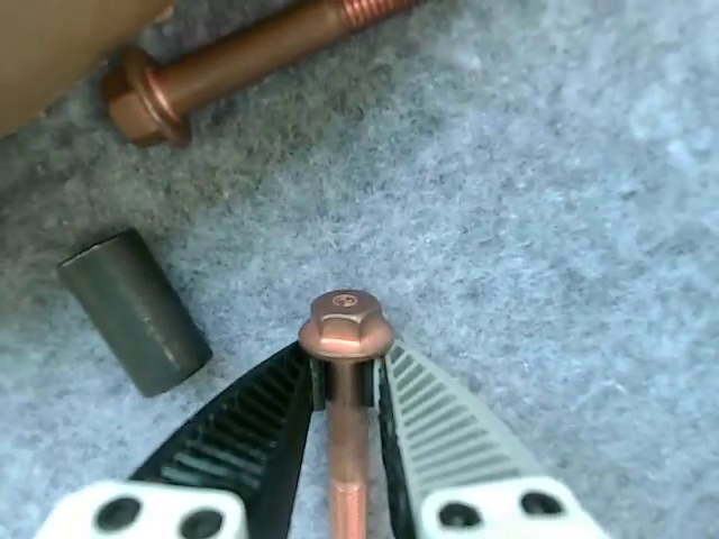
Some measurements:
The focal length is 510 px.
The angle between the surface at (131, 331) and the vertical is 88 degrees.
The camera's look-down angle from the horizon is 73 degrees.
